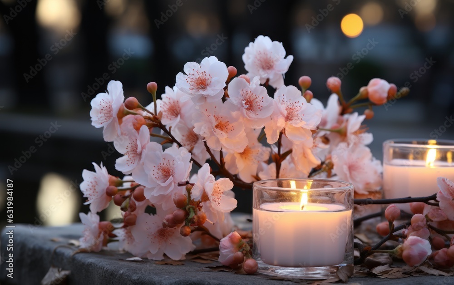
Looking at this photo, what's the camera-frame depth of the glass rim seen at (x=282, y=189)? 53.8 cm
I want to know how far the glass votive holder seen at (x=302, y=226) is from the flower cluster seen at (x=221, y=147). 8.3 cm
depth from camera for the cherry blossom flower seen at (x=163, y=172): 56.1 cm
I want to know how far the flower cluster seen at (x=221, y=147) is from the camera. 56.7 cm
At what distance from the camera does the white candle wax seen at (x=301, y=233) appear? 53.0 cm
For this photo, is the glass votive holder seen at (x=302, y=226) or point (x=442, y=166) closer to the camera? The glass votive holder seen at (x=302, y=226)
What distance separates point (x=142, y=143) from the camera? 57.1 cm
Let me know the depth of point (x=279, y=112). 56.7 cm
